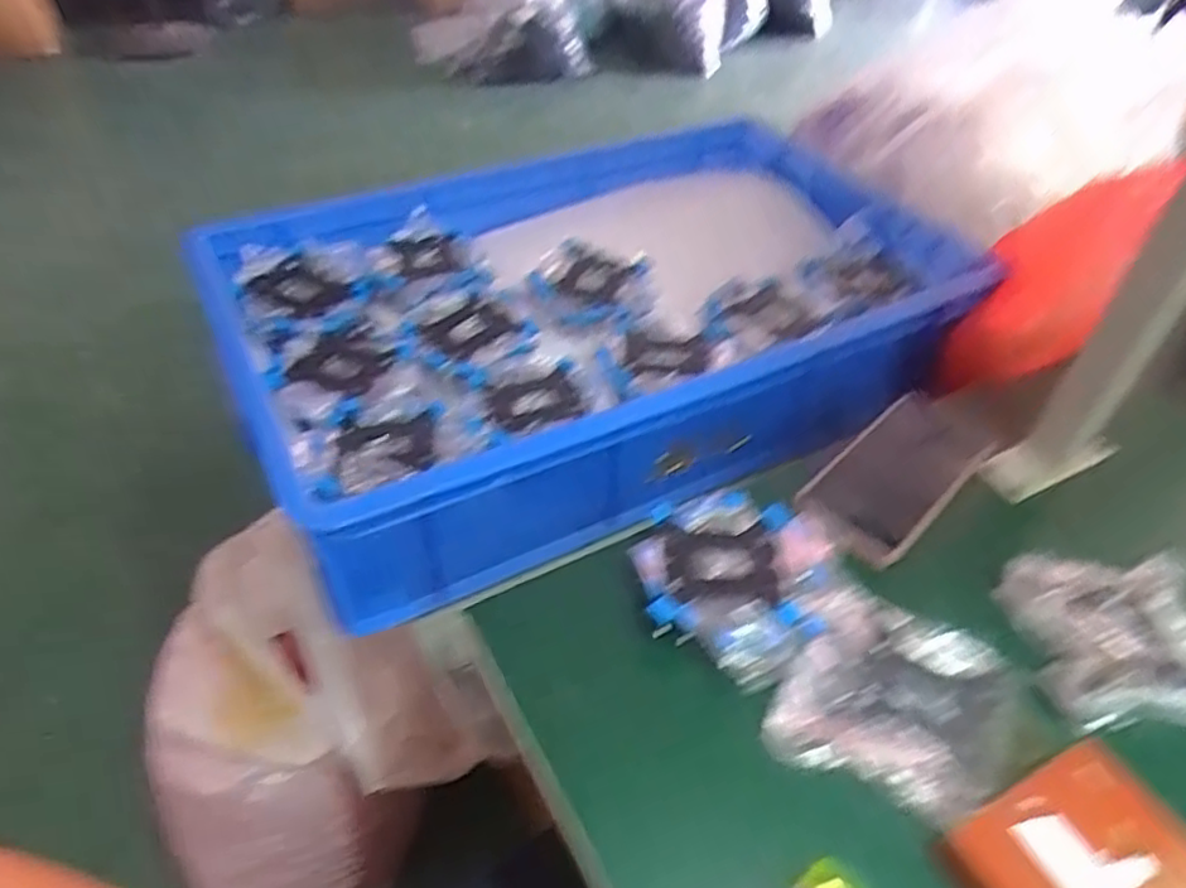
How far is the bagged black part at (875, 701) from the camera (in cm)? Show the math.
Opposite edges: (788, 666), (1016, 764)
True size: about 14.2 cm
Apparent size = sqrt((1016 - 788)^2 + (764 - 666)^2) = 248 px
Focal length: about 790 px
Distance from the camera = focal length * true size / apparent size = 790 * 14.2 / 248 = 45.2 cm
